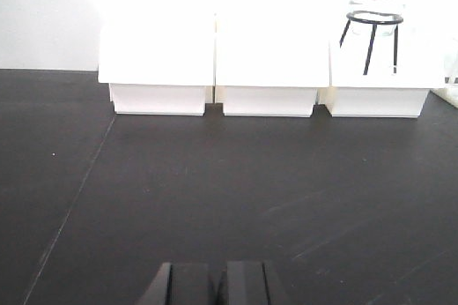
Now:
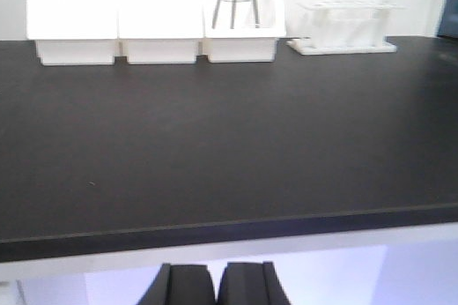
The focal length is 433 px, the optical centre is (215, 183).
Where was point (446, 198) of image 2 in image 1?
out of view
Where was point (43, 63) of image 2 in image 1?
[117, 110]
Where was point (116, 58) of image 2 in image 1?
[208, 106]
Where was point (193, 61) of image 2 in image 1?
[309, 114]
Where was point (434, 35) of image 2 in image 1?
out of view
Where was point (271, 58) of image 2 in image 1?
[416, 114]
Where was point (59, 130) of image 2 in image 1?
[134, 250]
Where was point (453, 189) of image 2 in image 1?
out of view
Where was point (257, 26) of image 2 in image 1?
[396, 67]
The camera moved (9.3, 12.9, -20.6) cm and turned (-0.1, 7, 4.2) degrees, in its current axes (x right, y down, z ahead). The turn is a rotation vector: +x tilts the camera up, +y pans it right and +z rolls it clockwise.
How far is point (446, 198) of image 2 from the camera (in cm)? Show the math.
Same point in image 1: out of view, so can't triangulate
Depth by eye ≈ 43.6 cm
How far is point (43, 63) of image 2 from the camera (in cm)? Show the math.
Same point in image 1: (117, 110)
Lens distortion: small
Without the rotation = (117, 110) rotated by (0.1, -7, -4.2) degrees = (54, 116)
Parallax in y = 116 - 63 = 53 px
Pixels from centre = 116 - 183 = -67 px
Depth = (focal length * move down - pixels from centre * move ahead) / parallax = (433 * 12.9 - (-67) * (-20.6)) / 53 = (5585.7 - 1380.2) / 53 = 4205.5 / 53 = 79.3 cm
